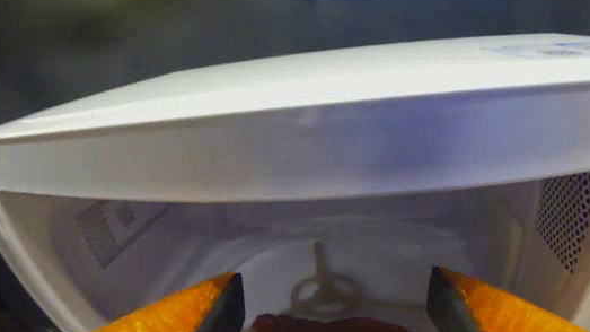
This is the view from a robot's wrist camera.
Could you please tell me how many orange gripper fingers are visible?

Two orange gripper fingers are visible.

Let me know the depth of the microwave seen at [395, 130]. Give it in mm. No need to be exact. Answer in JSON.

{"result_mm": 78}

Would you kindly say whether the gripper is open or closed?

The gripper is open.

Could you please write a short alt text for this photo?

A robot gripper's view of a white microwave with its interior visible.

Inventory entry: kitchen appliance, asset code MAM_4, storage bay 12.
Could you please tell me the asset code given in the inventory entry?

MAM_4

